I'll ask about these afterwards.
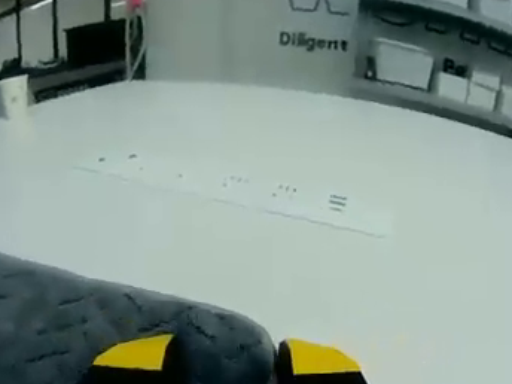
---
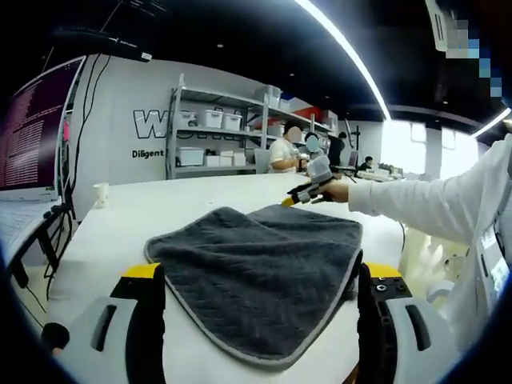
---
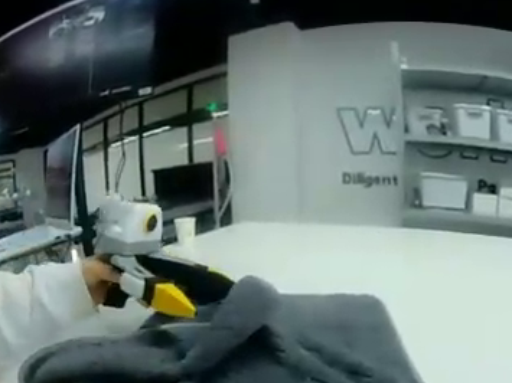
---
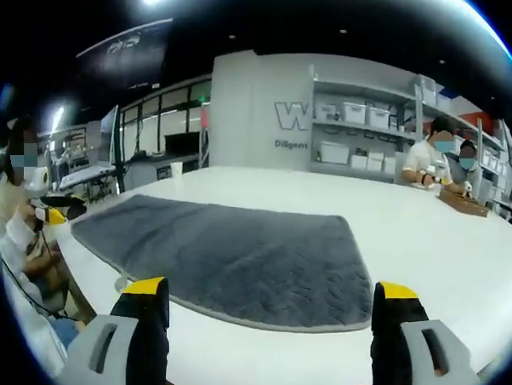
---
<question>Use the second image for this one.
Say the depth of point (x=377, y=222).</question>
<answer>around 48.1 centimetres</answer>
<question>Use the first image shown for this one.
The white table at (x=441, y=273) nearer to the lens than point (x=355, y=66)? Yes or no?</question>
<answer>yes</answer>
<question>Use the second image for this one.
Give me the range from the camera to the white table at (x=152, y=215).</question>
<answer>around 43.8 centimetres</answer>
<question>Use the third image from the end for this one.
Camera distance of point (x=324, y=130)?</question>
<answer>around 442.2 centimetres</answer>
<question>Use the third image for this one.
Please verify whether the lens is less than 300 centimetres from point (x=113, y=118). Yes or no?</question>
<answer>no</answer>
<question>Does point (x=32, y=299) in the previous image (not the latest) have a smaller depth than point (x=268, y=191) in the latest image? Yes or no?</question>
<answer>yes</answer>
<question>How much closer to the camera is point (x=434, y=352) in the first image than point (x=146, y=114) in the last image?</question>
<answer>393.1 centimetres</answer>
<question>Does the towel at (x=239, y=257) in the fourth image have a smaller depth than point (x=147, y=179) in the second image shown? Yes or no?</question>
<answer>yes</answer>
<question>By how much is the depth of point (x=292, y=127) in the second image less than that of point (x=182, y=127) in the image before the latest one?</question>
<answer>227.6 centimetres</answer>
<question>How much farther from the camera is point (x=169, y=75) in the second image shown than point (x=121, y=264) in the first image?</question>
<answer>188.2 centimetres</answer>
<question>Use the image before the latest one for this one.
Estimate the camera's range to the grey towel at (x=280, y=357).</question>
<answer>around 29.3 centimetres</answer>
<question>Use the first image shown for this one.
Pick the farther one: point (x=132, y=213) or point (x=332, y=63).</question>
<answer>point (x=332, y=63)</answer>
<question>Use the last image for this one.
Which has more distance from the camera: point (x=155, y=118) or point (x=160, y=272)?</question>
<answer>point (x=155, y=118)</answer>
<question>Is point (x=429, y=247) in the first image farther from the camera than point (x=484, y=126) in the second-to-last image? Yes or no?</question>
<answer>no</answer>
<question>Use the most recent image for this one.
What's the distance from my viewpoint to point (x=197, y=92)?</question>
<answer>around 339.5 centimetres</answer>
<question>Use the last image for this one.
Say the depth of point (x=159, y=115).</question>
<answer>around 390.3 centimetres</answer>
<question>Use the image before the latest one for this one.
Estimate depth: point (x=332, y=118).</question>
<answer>around 286.1 centimetres</answer>
